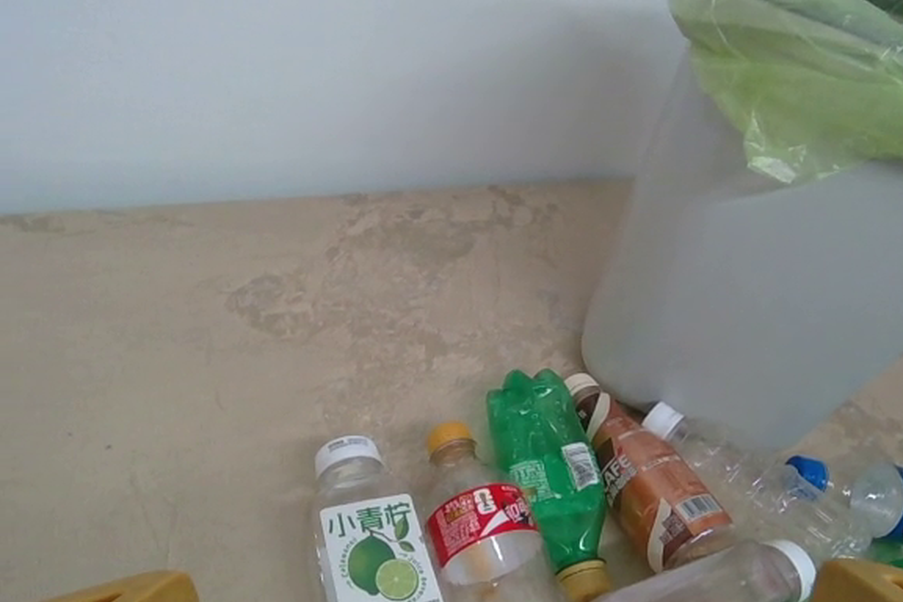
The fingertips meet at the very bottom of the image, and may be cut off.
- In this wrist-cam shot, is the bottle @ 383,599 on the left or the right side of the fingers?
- Left
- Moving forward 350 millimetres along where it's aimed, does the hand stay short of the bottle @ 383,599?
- Nope
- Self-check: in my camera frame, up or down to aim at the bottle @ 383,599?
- Down
